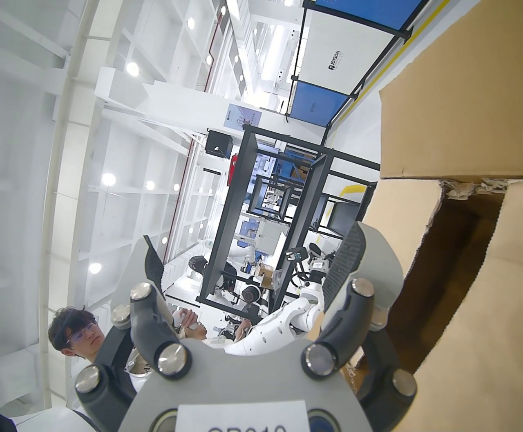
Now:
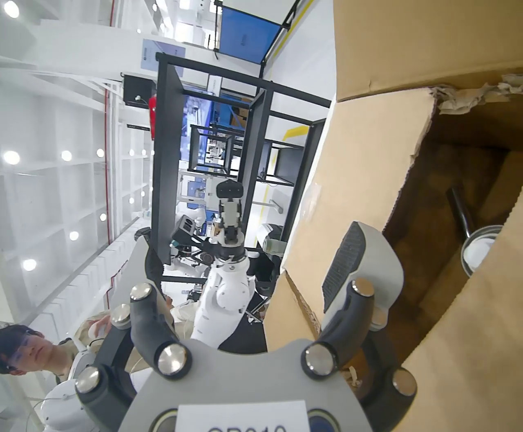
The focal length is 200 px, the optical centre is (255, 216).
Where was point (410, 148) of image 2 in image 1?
[426, 220]
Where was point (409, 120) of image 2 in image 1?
[426, 200]
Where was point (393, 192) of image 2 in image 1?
[413, 250]
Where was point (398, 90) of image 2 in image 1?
[421, 178]
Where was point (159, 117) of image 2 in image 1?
[237, 170]
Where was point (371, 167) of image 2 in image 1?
[400, 230]
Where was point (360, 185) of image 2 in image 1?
[391, 244]
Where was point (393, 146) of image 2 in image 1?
[415, 217]
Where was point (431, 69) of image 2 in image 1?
[439, 170]
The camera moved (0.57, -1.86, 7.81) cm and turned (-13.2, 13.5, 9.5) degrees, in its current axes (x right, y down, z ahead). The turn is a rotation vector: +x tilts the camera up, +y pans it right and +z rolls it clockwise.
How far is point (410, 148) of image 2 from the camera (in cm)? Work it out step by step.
Match in image 1: (426, 220)
Lens distortion: too large to triangulate
Depth: about 12.8 cm
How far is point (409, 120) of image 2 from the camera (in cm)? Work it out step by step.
Match in image 1: (426, 200)
Lens distortion: too large to triangulate
Depth: about 12.9 cm
